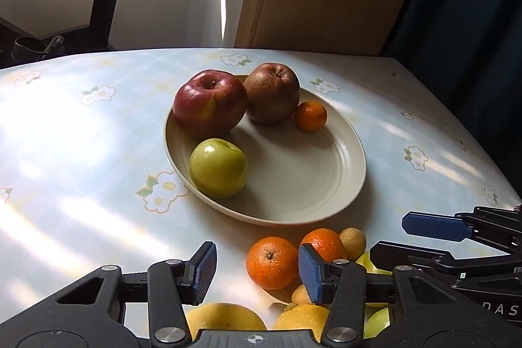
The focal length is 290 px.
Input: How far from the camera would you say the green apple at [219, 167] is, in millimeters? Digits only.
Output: 212
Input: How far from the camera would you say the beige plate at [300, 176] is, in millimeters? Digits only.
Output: 278
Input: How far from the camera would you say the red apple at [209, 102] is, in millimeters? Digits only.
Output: 237
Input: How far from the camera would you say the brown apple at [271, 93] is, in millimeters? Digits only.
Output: 275
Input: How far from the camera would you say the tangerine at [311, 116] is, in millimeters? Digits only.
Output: 300
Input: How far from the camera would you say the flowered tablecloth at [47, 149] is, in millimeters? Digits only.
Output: 236
